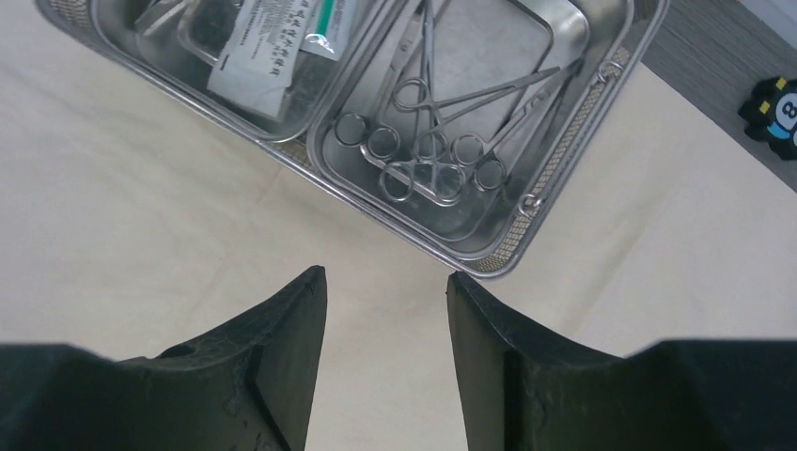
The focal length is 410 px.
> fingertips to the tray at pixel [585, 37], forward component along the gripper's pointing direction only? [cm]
26.4cm
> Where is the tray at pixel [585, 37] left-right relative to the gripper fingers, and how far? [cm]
Right 16.7cm
